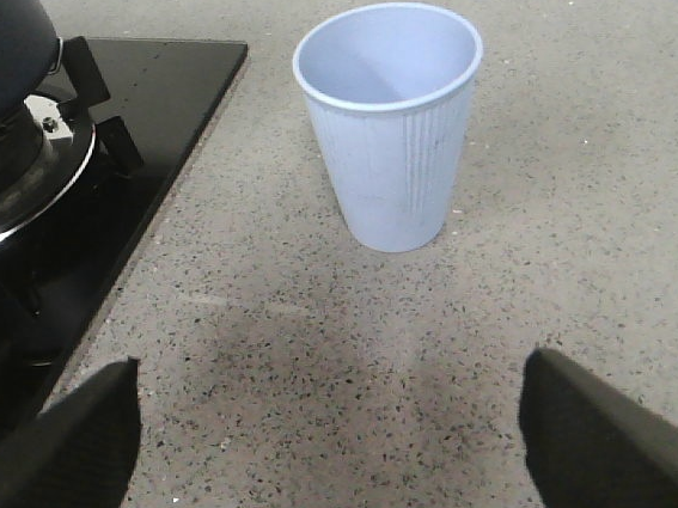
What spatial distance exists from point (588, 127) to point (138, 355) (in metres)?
0.297

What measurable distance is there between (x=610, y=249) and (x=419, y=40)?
14.5cm

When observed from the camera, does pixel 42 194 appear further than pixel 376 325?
Yes

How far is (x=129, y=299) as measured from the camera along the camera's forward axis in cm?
32.0

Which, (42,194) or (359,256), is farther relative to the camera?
(42,194)

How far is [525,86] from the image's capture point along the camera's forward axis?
0.402 meters

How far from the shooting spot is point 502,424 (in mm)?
253

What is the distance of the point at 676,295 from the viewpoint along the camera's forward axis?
28.4cm

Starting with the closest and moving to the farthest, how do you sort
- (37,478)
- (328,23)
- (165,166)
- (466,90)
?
(37,478) → (466,90) → (328,23) → (165,166)

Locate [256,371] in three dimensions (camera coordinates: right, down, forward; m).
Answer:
(-0.040, 0.056, 0.283)

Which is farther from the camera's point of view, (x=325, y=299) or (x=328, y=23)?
(x=325, y=299)

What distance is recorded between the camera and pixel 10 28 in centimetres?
31.3

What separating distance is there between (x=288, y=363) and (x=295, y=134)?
0.177 meters

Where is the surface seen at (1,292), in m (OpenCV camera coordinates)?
(-0.186, 0.021, 0.324)

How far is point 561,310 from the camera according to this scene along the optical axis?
286mm

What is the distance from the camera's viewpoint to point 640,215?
1.042 feet

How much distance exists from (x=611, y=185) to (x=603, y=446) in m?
0.279

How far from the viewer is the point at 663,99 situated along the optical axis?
1.235 feet

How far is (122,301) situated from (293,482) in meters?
0.141

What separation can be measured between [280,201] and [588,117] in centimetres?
20.2

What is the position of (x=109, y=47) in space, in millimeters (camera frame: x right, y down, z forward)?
(-191, -172, 485)

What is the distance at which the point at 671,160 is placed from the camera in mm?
341

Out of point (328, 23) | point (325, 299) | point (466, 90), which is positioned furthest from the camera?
point (325, 299)
